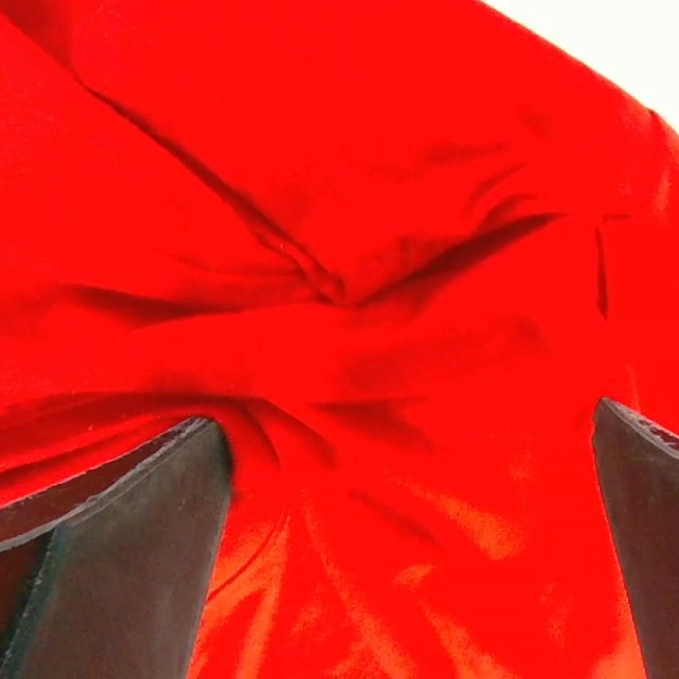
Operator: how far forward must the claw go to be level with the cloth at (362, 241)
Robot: 31 millimetres
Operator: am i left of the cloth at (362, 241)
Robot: nope
